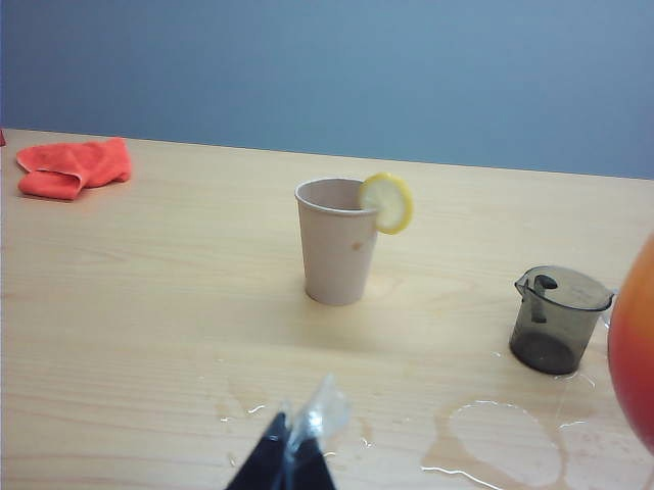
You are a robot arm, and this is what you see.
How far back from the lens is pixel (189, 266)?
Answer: Close to 43.8 centimetres.
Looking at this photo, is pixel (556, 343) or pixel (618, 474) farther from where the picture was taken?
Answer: That would be pixel (556, 343).
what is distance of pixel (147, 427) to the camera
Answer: That's 27.9 centimetres.
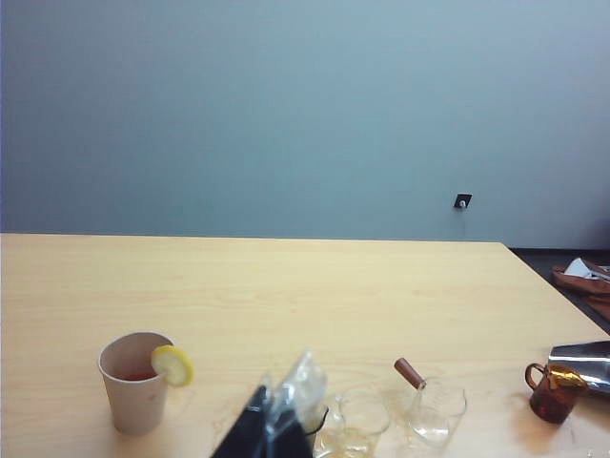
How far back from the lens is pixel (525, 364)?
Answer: Close to 70.0 centimetres.
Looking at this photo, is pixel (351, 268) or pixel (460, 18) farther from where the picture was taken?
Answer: That would be pixel (460, 18).
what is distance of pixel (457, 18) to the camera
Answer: That's 186.8 centimetres.
